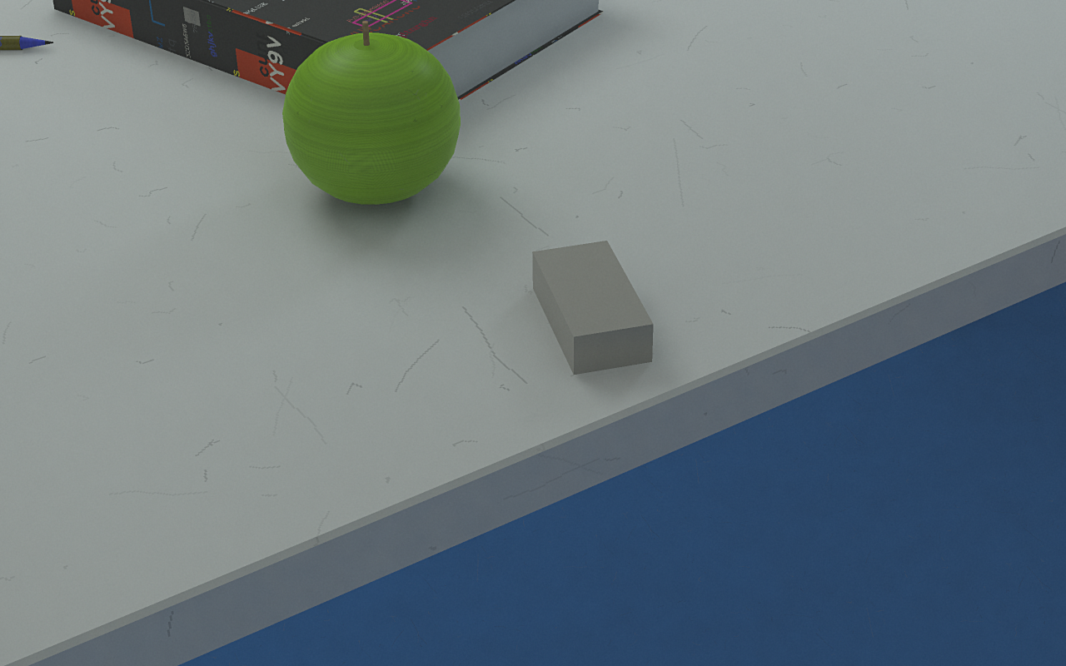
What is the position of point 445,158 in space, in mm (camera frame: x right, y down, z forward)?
(-37, -73, 760)

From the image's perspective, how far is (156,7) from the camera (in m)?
0.89

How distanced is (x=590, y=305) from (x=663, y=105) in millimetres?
197

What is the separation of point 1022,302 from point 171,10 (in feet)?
5.58

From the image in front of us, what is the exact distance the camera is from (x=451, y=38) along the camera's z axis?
837 mm

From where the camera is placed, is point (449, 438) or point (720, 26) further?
point (720, 26)

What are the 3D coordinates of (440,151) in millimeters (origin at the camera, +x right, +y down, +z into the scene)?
(-39, -76, 753)

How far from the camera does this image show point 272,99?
859 millimetres

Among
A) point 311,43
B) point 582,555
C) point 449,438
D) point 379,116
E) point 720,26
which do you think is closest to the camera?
point 449,438

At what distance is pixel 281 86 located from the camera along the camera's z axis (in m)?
0.86

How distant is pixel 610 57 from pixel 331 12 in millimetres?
139

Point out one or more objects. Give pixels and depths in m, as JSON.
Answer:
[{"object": "block", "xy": [592, 307], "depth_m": 0.681}]

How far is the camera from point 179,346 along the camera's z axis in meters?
0.69

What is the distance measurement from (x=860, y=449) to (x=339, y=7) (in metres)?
1.39

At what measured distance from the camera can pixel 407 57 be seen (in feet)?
2.45

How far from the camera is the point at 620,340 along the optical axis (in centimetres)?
67.2

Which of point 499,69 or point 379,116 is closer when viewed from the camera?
point 379,116

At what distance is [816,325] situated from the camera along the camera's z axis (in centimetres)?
70.0
